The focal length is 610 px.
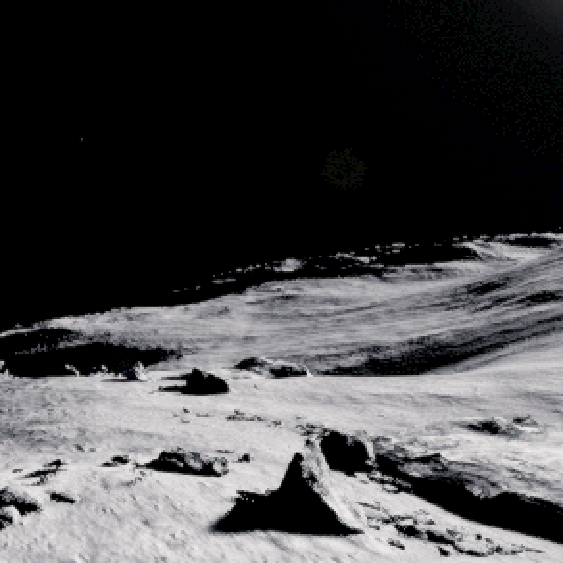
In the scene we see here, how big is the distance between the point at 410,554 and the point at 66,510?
39.1 ft

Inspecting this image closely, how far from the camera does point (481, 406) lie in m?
62.2

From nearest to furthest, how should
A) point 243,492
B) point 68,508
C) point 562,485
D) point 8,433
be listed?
point 68,508 → point 243,492 → point 562,485 → point 8,433

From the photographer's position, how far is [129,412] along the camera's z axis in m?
50.9

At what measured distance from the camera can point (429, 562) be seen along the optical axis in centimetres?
2135

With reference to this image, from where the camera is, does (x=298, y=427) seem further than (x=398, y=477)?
Yes

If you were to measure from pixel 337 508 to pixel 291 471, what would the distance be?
2138 millimetres

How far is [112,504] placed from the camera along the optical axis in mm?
21571

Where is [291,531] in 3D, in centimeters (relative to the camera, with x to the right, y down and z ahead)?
(26, 886, 2175)

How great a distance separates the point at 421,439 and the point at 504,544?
19.8m

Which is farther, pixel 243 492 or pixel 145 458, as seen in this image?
pixel 145 458

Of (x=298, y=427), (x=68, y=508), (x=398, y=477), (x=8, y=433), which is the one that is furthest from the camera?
(x=298, y=427)

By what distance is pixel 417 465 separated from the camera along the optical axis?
36.1 meters

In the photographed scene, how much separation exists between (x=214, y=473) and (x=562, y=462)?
19.9 m

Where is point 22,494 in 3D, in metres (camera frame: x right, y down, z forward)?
(-8.83, 7.34, 20.50)

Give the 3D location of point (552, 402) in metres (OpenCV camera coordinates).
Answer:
(26.44, 12.26, 62.46)

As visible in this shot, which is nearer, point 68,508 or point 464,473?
point 68,508

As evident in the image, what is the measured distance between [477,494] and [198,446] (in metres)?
15.9

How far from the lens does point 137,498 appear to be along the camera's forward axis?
22.5 metres

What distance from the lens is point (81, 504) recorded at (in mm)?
21260

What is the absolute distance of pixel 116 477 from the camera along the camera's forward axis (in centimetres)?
2476

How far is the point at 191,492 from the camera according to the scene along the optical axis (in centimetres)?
2393

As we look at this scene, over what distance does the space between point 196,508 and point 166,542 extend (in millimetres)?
3176
